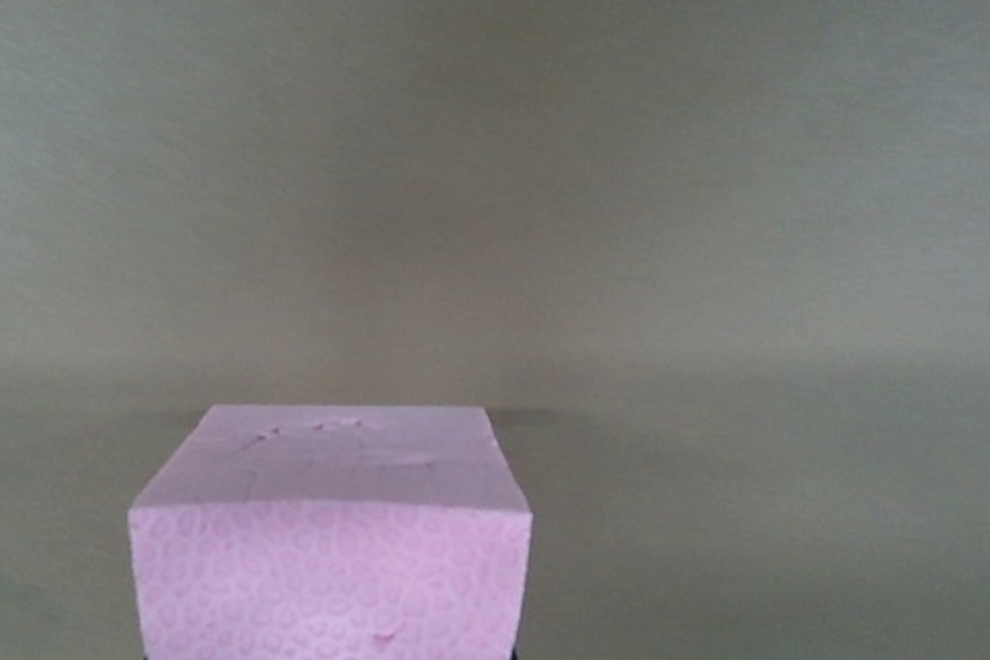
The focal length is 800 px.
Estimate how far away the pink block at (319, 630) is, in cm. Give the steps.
Actual size ≈ 5.9 cm
Opposite edges: (142, 630), (515, 630)
Size in pixels = 515 − 142 = 373 px
Depth = focal length × actual size ÷ size in pixels = 800 × 5.9 ÷ 373 = 12.7 cm
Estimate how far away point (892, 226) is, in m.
0.207
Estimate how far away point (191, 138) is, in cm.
20.2
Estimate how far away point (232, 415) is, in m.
0.176
